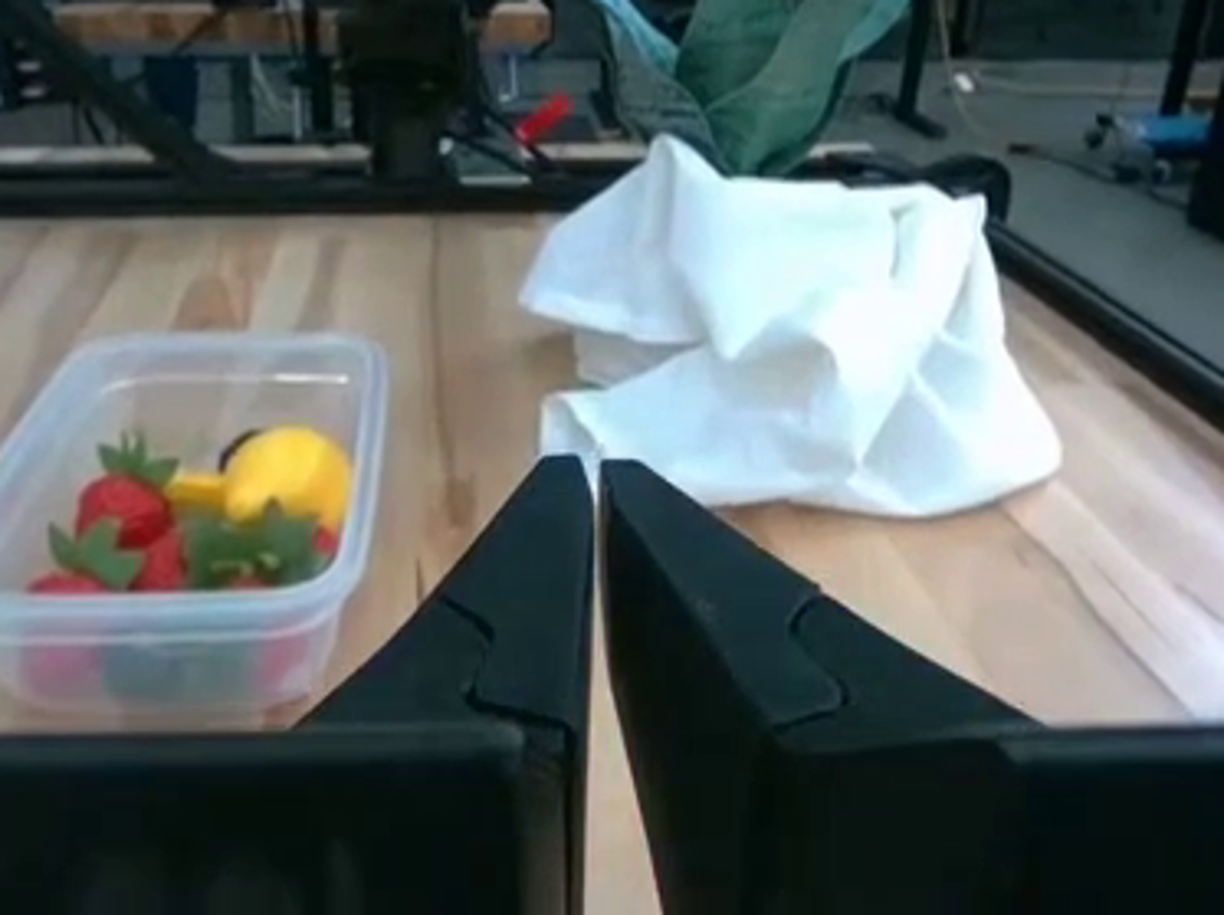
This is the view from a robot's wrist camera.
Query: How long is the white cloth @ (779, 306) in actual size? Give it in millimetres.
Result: approximately 213 mm
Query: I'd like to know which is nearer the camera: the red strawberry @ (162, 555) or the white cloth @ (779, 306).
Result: the red strawberry
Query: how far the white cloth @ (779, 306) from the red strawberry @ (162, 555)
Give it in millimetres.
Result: approximately 241 mm
